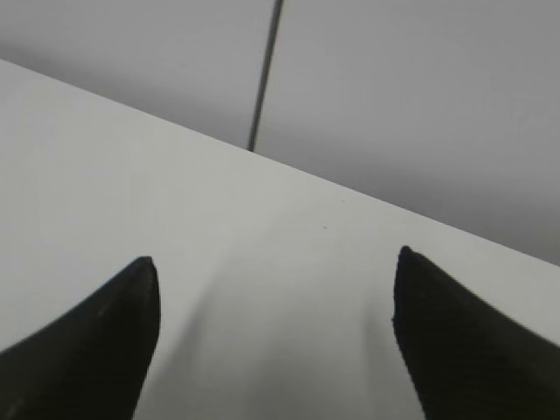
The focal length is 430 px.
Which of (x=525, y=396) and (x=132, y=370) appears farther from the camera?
(x=132, y=370)

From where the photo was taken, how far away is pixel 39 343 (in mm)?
77

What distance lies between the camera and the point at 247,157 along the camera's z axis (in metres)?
0.243

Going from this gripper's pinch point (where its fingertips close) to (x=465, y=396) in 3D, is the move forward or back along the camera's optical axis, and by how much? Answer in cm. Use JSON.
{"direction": "back", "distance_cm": 3.8}

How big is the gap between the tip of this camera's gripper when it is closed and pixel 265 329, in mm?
54

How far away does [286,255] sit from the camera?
195 millimetres

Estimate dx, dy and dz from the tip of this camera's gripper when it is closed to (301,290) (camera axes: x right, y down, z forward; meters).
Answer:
(0.009, 0.015, 0.062)

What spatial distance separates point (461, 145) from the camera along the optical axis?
0.234 m

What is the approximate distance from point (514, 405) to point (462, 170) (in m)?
0.194

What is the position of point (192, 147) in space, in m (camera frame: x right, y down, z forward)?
(-0.050, -0.026, 0.241)

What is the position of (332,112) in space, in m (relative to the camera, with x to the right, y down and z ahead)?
(0.029, -0.046, 0.240)

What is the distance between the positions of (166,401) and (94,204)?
0.322 feet

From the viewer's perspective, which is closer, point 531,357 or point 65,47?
point 531,357

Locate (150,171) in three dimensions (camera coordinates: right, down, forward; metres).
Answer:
(-0.067, -0.012, 0.222)

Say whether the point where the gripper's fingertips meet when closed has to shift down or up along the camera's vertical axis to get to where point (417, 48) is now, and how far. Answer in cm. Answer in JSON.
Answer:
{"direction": "up", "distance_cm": 9.6}

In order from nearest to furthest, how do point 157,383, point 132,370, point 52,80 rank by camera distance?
point 132,370 → point 157,383 → point 52,80

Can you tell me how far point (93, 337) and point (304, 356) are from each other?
0.324 feet

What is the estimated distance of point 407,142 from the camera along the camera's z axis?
24.1 centimetres

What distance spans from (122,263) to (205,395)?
0.213ft

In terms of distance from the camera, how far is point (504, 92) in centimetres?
21.2

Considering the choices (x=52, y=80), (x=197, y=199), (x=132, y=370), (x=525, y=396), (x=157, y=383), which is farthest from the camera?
(x=52, y=80)

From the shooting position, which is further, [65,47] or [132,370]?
[65,47]

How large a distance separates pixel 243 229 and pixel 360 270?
0.187 feet

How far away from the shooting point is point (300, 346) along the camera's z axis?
0.539ft

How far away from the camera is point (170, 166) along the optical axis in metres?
0.226

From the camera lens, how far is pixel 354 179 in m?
0.264

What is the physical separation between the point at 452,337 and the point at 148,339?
7.2 centimetres
